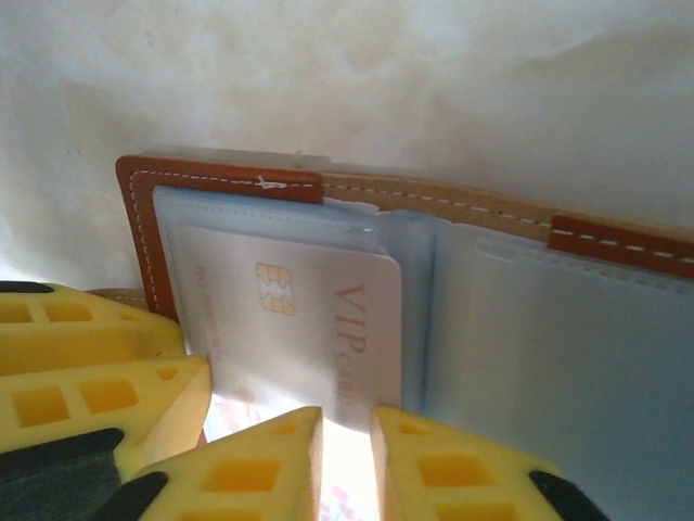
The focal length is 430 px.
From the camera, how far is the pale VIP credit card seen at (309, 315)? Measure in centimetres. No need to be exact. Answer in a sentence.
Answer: The pale VIP credit card seen at (309, 315) has a depth from the camera of 9 cm.
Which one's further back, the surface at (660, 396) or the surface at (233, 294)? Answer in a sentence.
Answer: From the camera's viewpoint, the farther of the surface at (660, 396) and the surface at (233, 294) is the surface at (233, 294).
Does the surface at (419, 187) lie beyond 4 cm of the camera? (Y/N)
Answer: Y
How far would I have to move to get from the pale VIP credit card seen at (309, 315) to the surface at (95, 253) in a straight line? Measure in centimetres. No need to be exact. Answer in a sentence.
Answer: distance from the pale VIP credit card seen at (309, 315) to the surface at (95, 253) is roughly 8 cm
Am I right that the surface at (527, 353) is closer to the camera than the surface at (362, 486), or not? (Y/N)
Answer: Y
